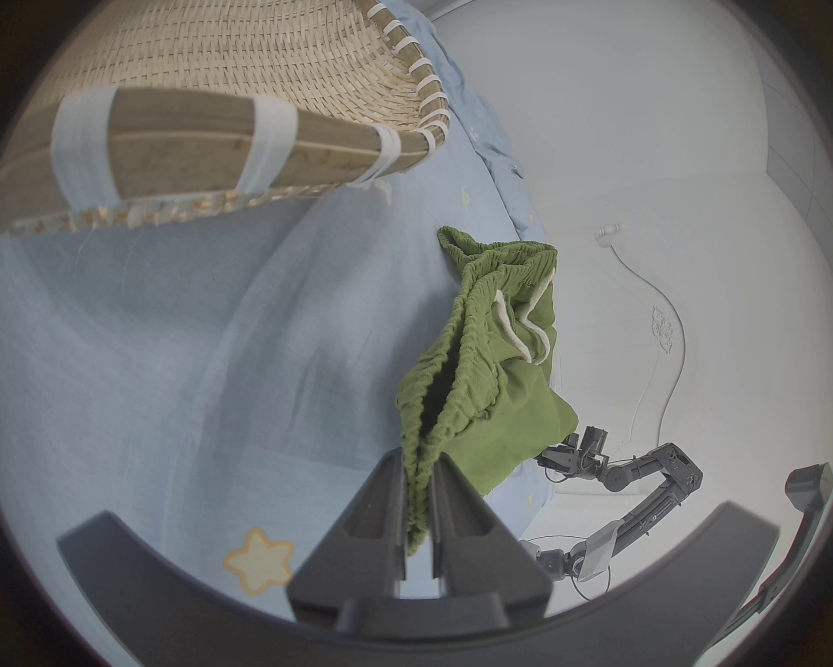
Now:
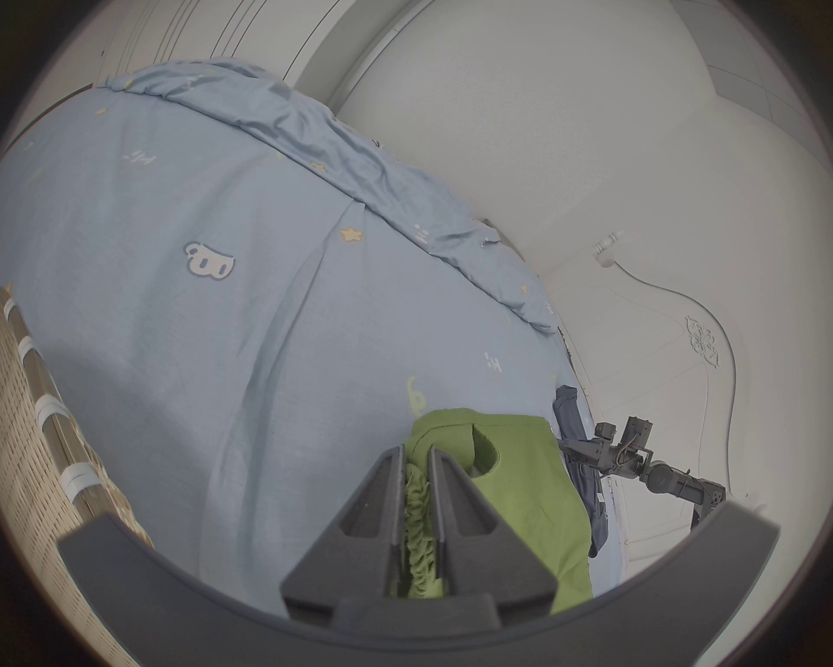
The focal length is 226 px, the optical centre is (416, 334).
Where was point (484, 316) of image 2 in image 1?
[499, 209]
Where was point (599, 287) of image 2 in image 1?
[590, 259]
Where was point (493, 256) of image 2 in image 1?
[515, 181]
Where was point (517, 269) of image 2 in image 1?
[530, 203]
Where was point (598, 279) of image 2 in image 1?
[591, 254]
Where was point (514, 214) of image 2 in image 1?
[540, 177]
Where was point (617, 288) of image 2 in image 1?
[604, 265]
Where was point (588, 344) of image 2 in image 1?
[565, 299]
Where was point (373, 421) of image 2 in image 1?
[444, 178]
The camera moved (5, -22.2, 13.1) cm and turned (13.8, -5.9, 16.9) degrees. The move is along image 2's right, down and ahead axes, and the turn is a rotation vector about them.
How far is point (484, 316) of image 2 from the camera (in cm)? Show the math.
In image 1: (499, 209)
Lens distortion: too large to triangulate
Depth ≈ 45.6 cm
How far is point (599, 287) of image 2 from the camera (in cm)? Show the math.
In image 1: (590, 259)
Lens distortion: too large to triangulate
Depth ≈ 92.1 cm
